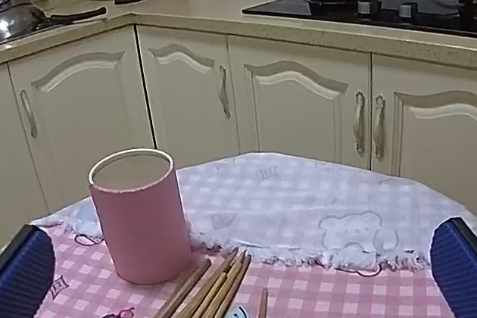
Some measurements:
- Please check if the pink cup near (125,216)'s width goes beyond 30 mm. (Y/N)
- Y
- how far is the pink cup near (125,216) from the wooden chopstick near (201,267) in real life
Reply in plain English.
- Estimated: 95 mm.
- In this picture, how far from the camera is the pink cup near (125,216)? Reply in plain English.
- 389 mm.
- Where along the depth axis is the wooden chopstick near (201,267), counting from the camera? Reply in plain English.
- 428 mm.
